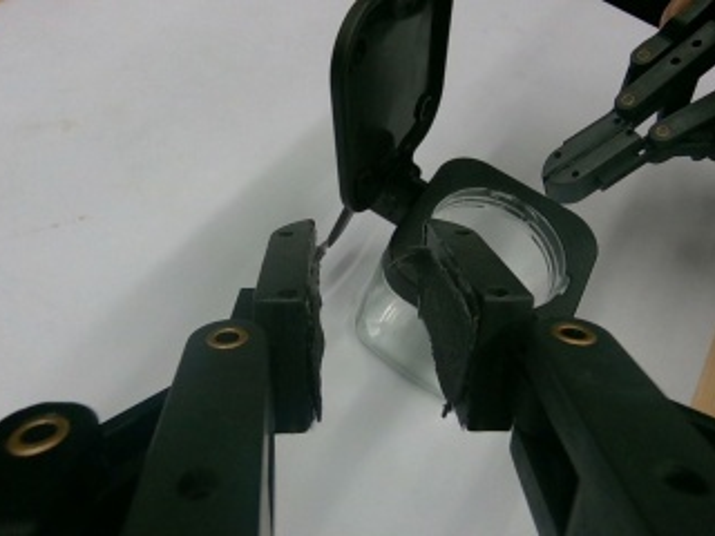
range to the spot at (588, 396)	0.064 m
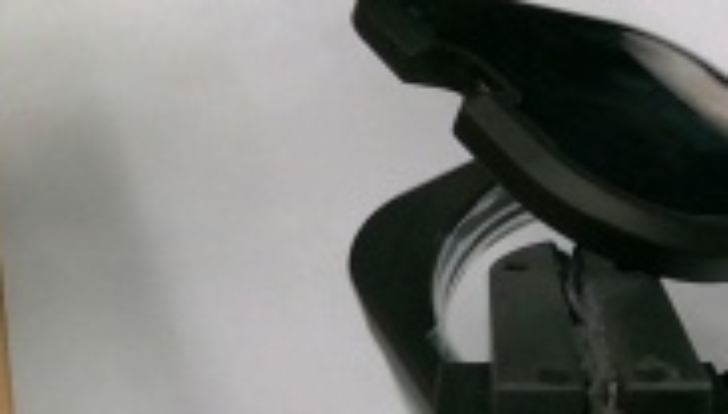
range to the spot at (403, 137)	0.308 m
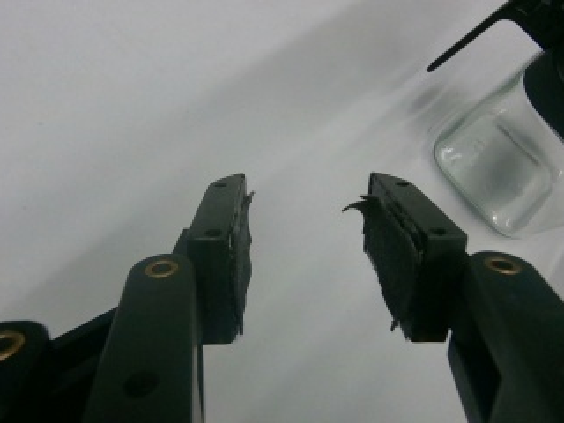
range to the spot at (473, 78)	0.245 m
